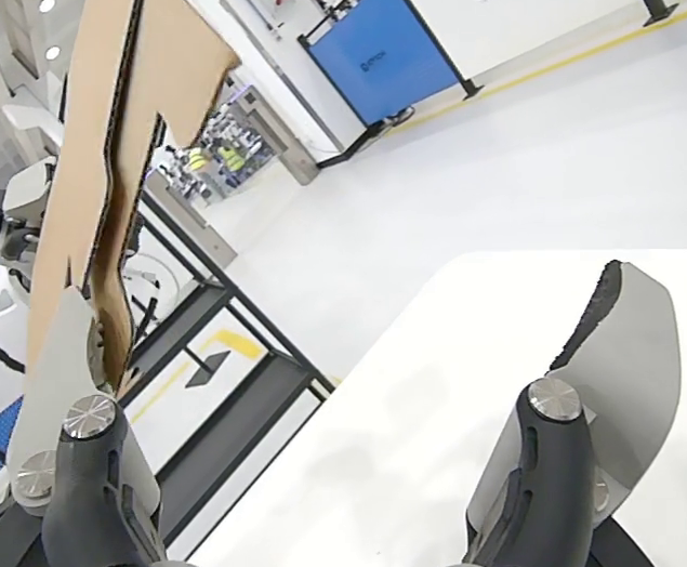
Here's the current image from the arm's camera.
Given the spot at pixel x=232, y=536 and the spot at pixel x=21, y=144, return the one closer to the camera.
a: the spot at pixel x=232, y=536
b: the spot at pixel x=21, y=144
Answer: a: the spot at pixel x=232, y=536
Given the spot at pixel x=519, y=84 and the spot at pixel x=374, y=446, return the one closer to the camera.
a: the spot at pixel x=374, y=446
b: the spot at pixel x=519, y=84
Answer: a: the spot at pixel x=374, y=446
Given the spot at pixel x=427, y=202 and the spot at pixel x=195, y=458, return the one closer to the camera.
a: the spot at pixel x=427, y=202
b: the spot at pixel x=195, y=458
Answer: b: the spot at pixel x=195, y=458
distance the spot at pixel x=374, y=446 and the spot at pixel x=232, y=536
a: 0.2 ft
b: 0.7 ft
c: 0.4 ft
Answer: b: 0.7 ft
Please determine how far apart the spot at pixel x=519, y=84 and the spot at pixel x=21, y=144 are.
a: 16.7 ft
b: 10.8 ft
Answer: a: 16.7 ft
